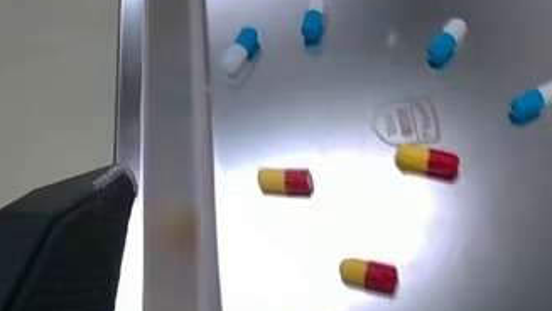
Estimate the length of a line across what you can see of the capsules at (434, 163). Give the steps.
True size: about 2.2 cm
Edges: (395, 155), (458, 168)
Size in the image = sqrt((458 - 395)^2 + (168 - 155)^2) = 64 px
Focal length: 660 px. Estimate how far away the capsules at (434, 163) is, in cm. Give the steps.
Distance = focal length * true size / size in the image = 660 * 2.2 / 64 = 22.7 cm
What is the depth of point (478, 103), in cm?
24.9
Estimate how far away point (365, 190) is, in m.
0.235
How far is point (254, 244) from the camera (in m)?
0.224
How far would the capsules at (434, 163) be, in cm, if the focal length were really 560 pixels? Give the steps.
Distance = focal length * true size / size in the image = 560 * 2.2 / 64 = 19.2 cm
